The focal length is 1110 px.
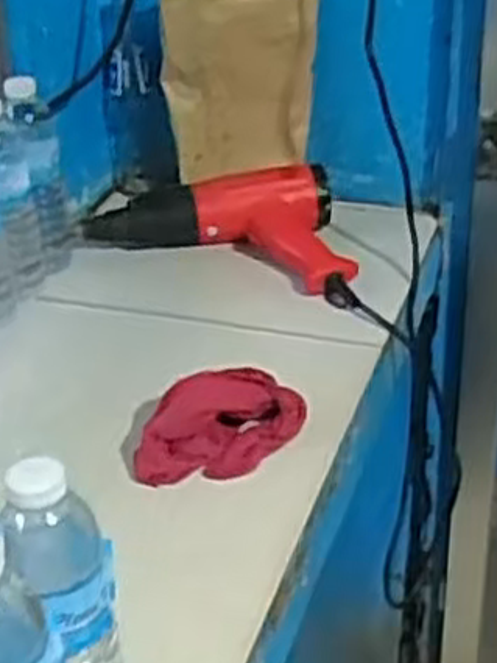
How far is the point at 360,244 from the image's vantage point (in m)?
1.210

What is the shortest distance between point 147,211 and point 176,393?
1.180ft

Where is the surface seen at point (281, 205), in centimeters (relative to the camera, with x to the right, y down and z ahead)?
(3.5, -13.4, 119.1)

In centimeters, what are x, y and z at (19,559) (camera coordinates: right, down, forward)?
(-12.2, 12.2, 58.8)

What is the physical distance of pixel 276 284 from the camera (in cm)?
115.3

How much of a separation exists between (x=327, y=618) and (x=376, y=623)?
2.81 inches

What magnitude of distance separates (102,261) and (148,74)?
23.3 cm

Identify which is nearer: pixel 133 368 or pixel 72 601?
pixel 72 601

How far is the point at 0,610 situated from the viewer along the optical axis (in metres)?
0.532

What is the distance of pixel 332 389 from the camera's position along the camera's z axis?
1089 millimetres

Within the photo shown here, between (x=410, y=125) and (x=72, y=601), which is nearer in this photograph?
(x=72, y=601)

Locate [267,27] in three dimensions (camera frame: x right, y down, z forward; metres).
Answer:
(0.019, -0.313, 1.161)

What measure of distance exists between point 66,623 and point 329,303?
0.571 metres

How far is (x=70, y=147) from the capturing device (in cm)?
128.6

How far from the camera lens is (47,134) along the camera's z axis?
3.738 ft

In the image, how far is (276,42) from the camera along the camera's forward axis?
46.08 inches

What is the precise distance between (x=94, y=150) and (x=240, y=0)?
0.882 ft

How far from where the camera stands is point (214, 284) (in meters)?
1.164

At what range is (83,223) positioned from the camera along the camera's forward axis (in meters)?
1.208

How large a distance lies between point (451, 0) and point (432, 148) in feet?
0.515
